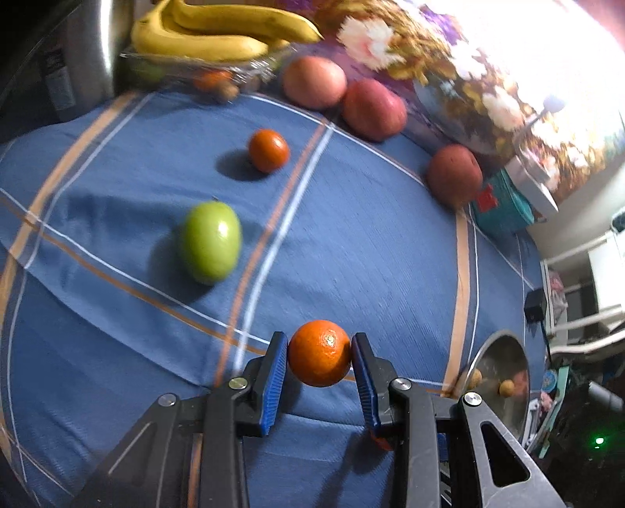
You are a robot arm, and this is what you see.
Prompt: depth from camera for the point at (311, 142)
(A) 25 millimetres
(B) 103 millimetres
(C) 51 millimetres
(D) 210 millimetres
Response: (D)

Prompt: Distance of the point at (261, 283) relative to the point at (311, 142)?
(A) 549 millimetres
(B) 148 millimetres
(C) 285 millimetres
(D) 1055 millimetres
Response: (B)

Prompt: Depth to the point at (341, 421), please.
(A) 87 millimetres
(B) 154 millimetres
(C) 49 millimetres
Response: (B)

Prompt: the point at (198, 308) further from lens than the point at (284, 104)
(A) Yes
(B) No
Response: (B)

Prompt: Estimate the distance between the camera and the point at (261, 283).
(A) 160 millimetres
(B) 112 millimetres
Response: (A)

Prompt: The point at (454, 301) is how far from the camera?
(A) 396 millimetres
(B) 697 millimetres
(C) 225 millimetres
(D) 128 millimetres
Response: (C)

